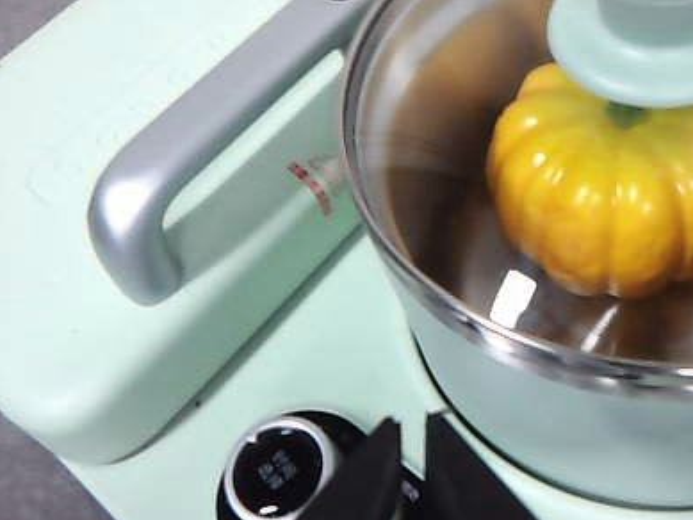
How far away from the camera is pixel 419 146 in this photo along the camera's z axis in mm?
232

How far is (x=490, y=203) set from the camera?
25.6 cm

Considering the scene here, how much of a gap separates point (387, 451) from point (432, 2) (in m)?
0.15

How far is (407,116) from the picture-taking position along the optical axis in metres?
0.23

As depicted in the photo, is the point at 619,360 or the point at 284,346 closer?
the point at 619,360

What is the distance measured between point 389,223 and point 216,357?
97 millimetres

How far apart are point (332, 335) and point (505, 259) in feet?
0.21

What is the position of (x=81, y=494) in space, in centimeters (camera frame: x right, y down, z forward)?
(-10.4, 9.3, 33.0)

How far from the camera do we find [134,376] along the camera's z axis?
0.25 m

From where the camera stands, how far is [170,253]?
24.9 centimetres

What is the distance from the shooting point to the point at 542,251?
24.2 cm

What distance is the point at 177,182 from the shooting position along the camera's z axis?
0.772 feet

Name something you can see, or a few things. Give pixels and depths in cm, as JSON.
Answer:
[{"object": "steamer", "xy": [592, 422], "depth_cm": 17.6}, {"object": "yellow-orange pumpkin", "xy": [610, 207], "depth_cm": 22.3}]

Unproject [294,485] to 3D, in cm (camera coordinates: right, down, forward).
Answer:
(-1.4, 6.3, 22.8)

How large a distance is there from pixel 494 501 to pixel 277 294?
18.8 cm

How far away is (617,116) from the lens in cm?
22.8

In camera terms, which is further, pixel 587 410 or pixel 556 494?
pixel 556 494

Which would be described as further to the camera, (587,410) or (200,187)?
(200,187)
